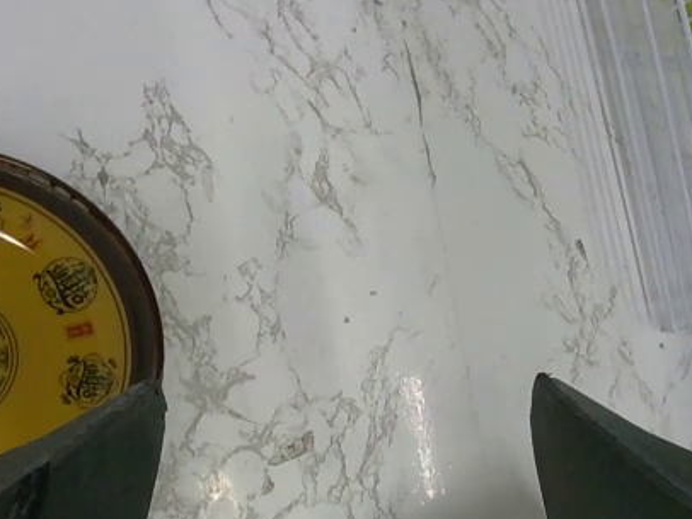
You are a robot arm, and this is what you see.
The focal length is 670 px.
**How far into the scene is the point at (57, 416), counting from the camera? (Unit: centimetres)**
about 26.0 centimetres

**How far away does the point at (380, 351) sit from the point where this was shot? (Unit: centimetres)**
about 35.1 centimetres

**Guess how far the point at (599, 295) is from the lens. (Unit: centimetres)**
about 43.9 centimetres

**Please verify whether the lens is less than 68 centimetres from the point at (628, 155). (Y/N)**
Y

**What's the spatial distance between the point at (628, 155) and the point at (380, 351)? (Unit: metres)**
about 0.257 metres

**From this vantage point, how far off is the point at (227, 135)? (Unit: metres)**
about 0.336 metres

